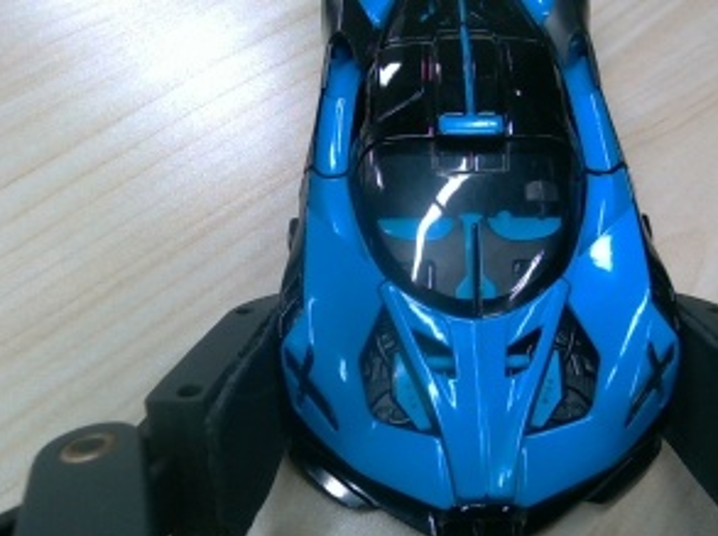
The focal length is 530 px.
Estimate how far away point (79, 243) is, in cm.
12.4
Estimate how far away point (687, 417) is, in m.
0.081
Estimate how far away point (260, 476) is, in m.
0.075
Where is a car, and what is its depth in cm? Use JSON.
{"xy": [476, 312], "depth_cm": 7.9}
